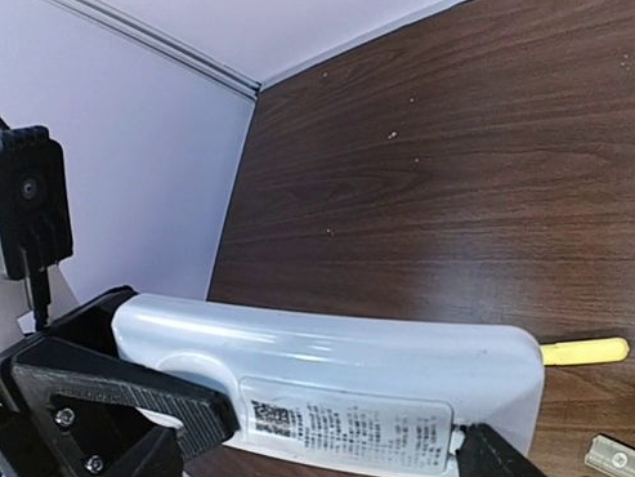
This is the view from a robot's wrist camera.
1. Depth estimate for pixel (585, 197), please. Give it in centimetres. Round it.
31 centimetres
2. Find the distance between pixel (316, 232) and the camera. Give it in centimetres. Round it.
56 centimetres
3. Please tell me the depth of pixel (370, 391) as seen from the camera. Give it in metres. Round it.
0.10 metres
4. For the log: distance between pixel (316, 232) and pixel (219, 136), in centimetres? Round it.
38 centimetres
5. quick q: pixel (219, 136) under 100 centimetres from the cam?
yep
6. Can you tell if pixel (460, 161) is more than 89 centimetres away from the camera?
nope
